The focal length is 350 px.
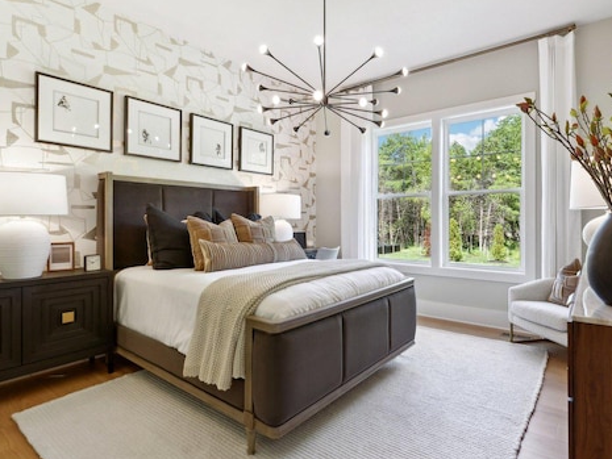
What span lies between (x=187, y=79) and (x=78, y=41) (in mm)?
975

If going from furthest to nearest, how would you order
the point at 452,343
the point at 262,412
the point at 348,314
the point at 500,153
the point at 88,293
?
the point at 500,153, the point at 452,343, the point at 88,293, the point at 348,314, the point at 262,412

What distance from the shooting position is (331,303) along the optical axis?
195 cm

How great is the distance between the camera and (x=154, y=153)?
3353mm

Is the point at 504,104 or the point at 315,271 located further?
the point at 504,104

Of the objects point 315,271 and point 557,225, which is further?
point 557,225

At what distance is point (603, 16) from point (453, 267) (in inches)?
107

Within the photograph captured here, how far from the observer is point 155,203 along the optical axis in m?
3.22

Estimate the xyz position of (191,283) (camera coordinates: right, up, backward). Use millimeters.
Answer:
(-694, -329, -2151)

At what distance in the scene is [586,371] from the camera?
35.9 inches

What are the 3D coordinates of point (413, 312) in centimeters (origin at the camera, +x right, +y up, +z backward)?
(87, -67, -279)

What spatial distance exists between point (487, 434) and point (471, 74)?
3.57 metres

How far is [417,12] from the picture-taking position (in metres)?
3.02

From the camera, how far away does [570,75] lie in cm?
319

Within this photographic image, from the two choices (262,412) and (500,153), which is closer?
(262,412)

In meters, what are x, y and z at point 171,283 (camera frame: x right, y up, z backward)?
(-0.85, -0.34, -2.25)

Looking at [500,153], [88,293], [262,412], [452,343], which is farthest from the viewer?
[500,153]

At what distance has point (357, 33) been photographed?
337cm

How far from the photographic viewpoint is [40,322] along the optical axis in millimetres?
2319

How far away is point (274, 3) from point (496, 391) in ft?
11.2

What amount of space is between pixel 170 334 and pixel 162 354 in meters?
0.21

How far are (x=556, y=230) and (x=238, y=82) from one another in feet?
12.2

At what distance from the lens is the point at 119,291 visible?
2.69 m
